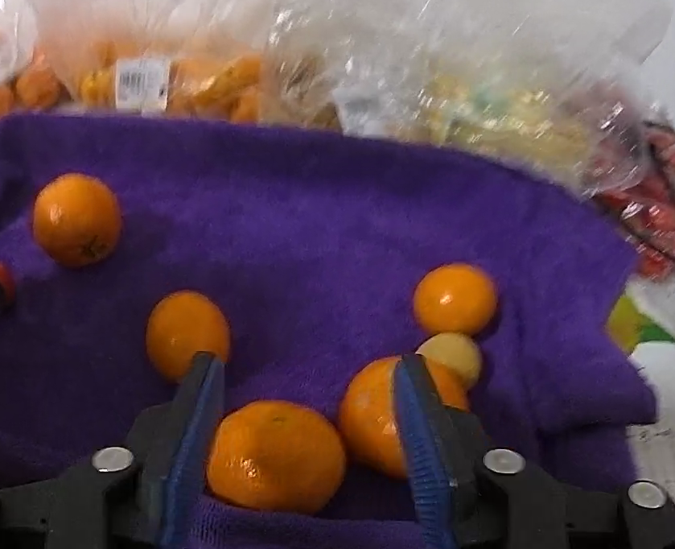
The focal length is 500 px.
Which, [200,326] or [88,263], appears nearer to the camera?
[200,326]

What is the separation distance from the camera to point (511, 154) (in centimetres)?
25.3

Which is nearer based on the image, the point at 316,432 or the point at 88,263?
the point at 316,432

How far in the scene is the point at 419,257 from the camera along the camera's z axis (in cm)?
24.2

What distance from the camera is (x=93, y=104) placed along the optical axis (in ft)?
1.106

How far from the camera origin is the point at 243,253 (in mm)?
235

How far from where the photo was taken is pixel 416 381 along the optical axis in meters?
0.105

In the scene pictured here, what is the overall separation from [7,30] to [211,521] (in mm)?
283

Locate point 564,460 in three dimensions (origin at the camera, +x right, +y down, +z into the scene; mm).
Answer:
(80, 66, 152)

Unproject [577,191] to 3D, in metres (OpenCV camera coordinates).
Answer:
(0.130, -0.042, 0.243)

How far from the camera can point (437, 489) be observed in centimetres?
7.6

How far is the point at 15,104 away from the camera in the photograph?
328 mm

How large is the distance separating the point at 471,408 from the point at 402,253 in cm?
9.1

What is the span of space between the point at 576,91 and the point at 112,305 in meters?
0.244

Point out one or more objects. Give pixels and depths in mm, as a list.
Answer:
- orange [276, 453]: 133 mm

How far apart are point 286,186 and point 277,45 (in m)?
0.085

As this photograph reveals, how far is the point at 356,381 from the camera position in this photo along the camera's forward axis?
0.161 meters

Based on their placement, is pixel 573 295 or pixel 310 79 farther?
pixel 310 79
